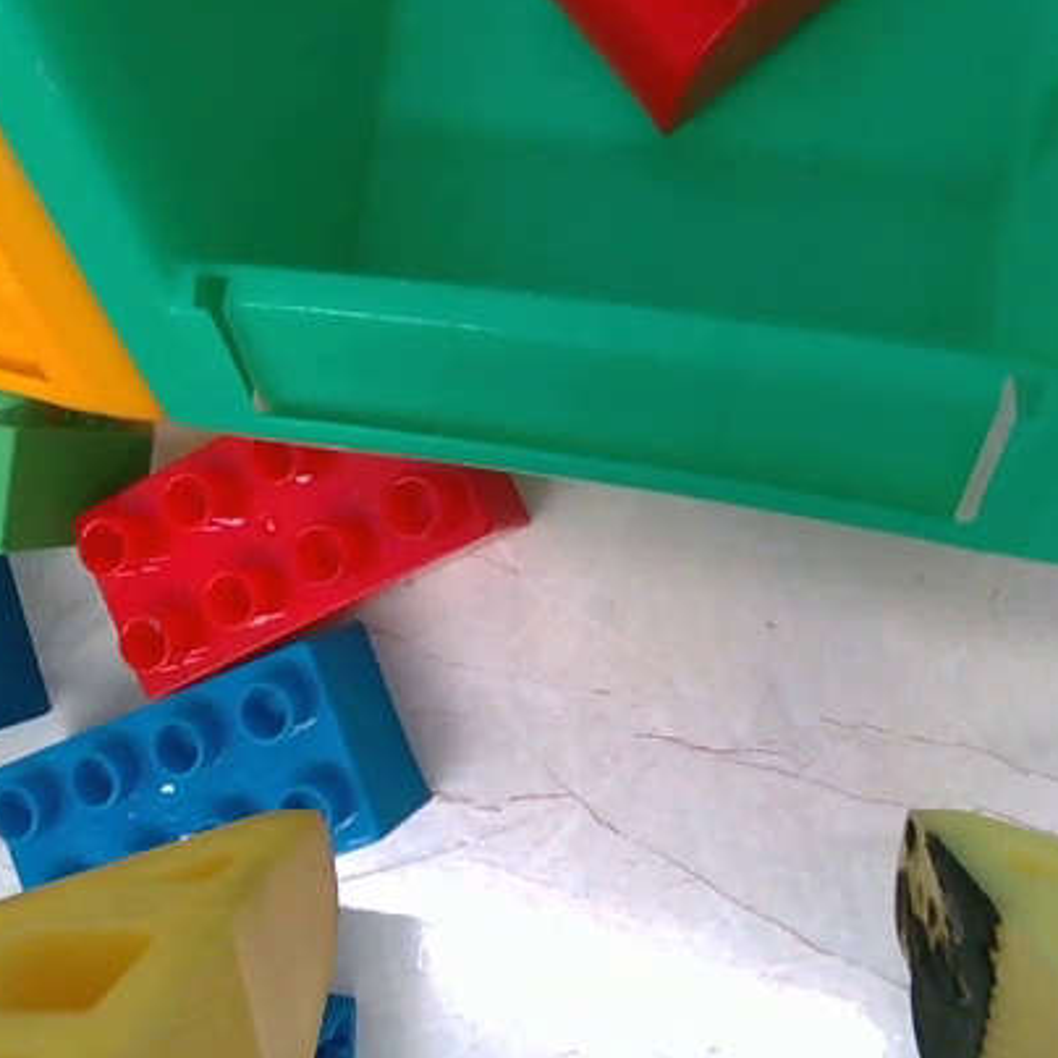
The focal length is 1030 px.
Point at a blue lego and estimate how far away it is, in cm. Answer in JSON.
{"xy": [291, 729], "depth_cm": 15.1}
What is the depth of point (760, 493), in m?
0.124
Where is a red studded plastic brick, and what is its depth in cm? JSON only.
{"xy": [247, 540], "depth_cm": 15.6}
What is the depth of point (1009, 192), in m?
0.144
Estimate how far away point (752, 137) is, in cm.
15.2
